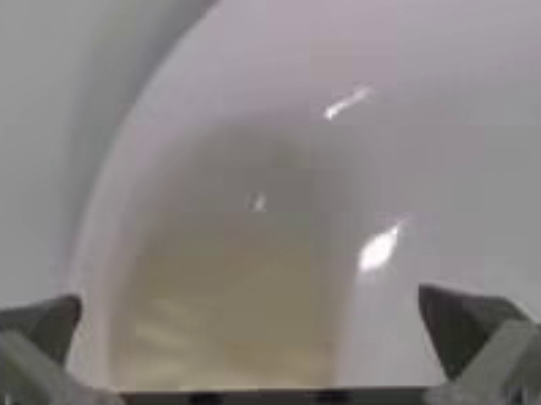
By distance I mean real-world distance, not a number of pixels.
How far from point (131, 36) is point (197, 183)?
2.41 inches

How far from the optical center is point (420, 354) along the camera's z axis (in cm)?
33.8

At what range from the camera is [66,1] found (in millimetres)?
327

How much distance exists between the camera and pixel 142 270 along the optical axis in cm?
31.7

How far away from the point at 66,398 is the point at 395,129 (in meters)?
0.193

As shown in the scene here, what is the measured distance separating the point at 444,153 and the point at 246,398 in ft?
0.584

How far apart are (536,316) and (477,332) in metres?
0.143

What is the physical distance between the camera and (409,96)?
32.3cm

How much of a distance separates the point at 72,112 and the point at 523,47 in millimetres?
166

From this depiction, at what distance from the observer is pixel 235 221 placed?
0.325 meters

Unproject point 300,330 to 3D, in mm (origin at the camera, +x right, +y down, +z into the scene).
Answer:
(10, 45, 329)

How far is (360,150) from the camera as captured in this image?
32.6 centimetres

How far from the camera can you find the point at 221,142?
0.317 m

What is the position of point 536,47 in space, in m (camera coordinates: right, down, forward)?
(0.095, -0.056, 0.321)

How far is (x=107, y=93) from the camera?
13.01 inches

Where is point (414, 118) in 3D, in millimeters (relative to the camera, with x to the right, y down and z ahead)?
(52, -31, 325)

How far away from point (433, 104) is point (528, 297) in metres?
0.079

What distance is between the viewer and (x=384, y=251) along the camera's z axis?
0.333 metres
